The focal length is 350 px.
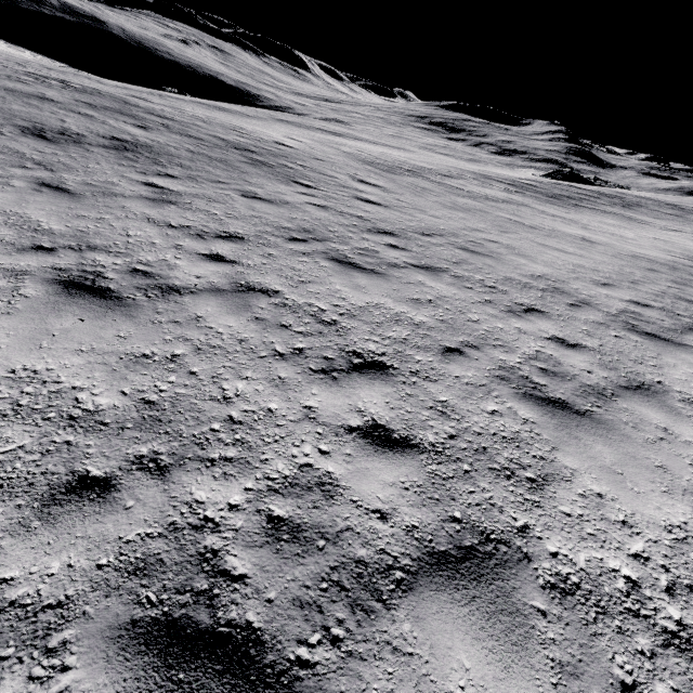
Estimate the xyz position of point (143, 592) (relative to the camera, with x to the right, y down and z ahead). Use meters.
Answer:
(-1.16, 1.40, 1.97)

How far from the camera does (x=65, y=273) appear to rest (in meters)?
4.41

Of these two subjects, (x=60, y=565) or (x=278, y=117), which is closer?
(x=60, y=565)

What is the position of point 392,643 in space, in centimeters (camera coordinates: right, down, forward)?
(27, 173, 201)

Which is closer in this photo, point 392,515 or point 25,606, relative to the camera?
point 25,606

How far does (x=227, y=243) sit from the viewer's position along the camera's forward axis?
628 cm

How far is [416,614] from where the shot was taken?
84.7 inches

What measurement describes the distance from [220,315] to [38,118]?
11214mm

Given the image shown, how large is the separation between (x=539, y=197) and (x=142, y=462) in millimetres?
26623

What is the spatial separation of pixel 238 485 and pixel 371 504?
3.36 ft

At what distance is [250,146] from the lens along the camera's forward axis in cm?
1430

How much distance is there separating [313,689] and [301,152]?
18130 millimetres

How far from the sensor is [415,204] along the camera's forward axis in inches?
504

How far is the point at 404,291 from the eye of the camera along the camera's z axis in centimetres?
607

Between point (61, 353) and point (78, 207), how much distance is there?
4.31 metres

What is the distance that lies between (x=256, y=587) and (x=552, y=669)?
71.7 inches

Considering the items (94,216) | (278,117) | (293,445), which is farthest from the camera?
(278,117)

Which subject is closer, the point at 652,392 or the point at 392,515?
the point at 392,515

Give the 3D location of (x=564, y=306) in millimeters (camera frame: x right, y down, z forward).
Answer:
(4393, -796, 6977)

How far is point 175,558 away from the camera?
2.14 meters

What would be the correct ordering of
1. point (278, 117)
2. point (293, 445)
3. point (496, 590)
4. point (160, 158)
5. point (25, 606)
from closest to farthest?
point (25, 606), point (496, 590), point (293, 445), point (160, 158), point (278, 117)

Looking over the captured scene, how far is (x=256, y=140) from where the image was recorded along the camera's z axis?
51.9 ft

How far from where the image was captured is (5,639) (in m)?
1.72
